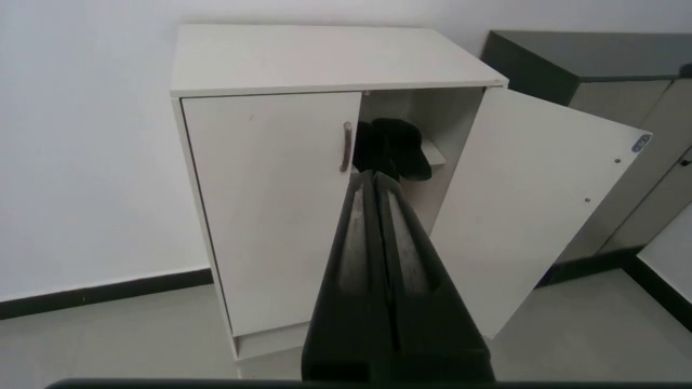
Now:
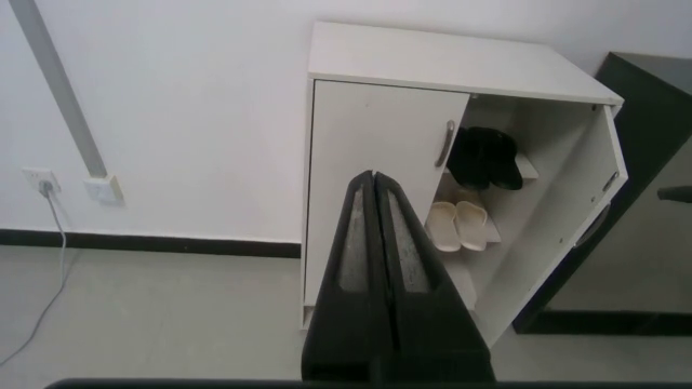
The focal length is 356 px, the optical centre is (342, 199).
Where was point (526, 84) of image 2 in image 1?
[416, 74]
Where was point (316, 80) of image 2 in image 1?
[182, 98]
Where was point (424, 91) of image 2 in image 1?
[311, 94]
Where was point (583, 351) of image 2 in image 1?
[511, 311]
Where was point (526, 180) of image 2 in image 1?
[434, 167]
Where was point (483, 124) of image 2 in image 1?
[385, 115]
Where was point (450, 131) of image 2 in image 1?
[348, 132]
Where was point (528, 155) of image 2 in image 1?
[433, 140]
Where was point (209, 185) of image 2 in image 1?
[96, 224]
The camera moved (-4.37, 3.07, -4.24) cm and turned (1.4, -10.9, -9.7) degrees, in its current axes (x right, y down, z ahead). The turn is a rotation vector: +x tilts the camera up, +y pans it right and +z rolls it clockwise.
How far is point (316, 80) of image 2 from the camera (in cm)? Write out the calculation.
Same point in image 1: (182, 98)
Lens distortion: small
Without the rotation = (182, 98) rotated by (-1.4, 10.9, 9.7) degrees = (275, 95)
Disparity in x = 275 − 316 = -41 px
Pixels from centre = 275 − 342 = -67 px
Depth = (focal length × move right − pixels from centre × move ahead) ÷ disparity = (356 × (-4.37) − (-67) × (-4.24)) ÷ (-41) = (-1555.72 − 284.08) ÷ (-41) = -1839.8 ÷ (-41) = 44.9 cm
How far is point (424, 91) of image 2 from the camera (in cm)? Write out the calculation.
Same point in image 1: (311, 94)
Lens distortion: small
Without the rotation = (311, 94) rotated by (-1.4, 10.9, 9.7) degrees = (396, 105)
Disparity in x = 396 − 424 = -28 px
Pixels from centre = 396 − 342 = 54 px
Depth = (focal length × move right − pixels from centre × move ahead) ÷ disparity = (356 × (-4.37) − 54 × (-4.24)) ÷ (-28) = (-1555.72 − (-228.96)) ÷ (-28) = -1326.76 ÷ (-28) = 47.4 cm
